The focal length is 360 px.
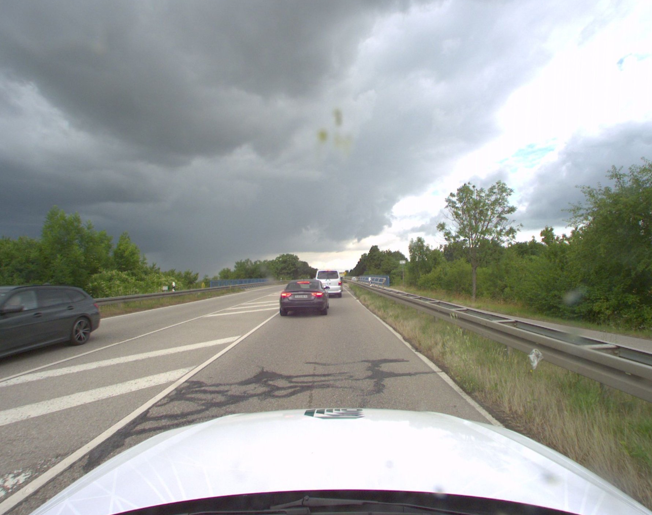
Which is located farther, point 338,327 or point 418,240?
point 418,240

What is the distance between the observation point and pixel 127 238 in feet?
94.3

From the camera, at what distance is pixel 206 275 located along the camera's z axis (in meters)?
64.3

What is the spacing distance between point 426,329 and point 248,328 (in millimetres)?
5293

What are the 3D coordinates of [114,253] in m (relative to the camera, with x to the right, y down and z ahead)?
(-15.49, -0.25, 26.10)

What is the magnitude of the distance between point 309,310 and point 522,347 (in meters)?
9.05

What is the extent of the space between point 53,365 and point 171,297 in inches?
642

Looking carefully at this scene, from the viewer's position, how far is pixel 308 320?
11958mm

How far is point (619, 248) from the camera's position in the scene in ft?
31.3

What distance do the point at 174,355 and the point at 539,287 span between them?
12.2 meters

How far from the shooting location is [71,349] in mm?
8005

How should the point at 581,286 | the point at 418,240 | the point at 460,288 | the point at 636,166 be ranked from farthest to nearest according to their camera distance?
the point at 418,240, the point at 460,288, the point at 581,286, the point at 636,166

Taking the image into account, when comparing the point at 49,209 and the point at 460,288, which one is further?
the point at 460,288

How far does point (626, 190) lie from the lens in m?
8.42

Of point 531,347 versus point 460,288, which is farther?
point 460,288

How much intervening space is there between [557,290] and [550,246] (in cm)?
183

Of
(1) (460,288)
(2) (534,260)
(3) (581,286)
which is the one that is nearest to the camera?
(3) (581,286)

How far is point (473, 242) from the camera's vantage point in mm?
18189

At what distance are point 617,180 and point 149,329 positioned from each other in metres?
13.0

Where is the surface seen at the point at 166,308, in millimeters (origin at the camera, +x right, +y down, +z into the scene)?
(-8459, 2680, 18749)

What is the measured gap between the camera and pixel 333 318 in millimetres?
12353

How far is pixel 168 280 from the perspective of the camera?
26468 millimetres

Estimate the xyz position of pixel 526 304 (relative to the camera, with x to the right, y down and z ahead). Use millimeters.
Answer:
(7459, 1743, 13083)
